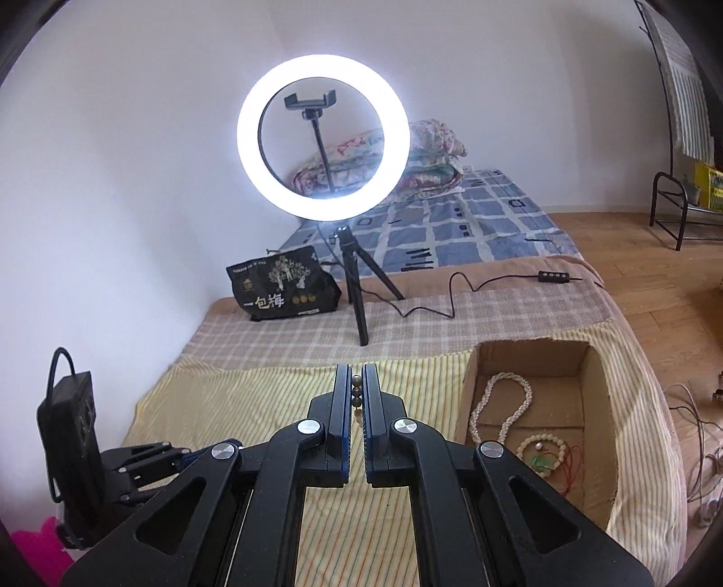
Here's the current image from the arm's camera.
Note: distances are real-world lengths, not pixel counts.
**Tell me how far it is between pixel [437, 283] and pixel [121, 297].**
about 700 mm

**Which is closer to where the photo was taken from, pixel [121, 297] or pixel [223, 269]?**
pixel [121, 297]

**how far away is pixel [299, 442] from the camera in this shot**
about 70 mm

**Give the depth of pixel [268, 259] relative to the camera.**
about 551 mm

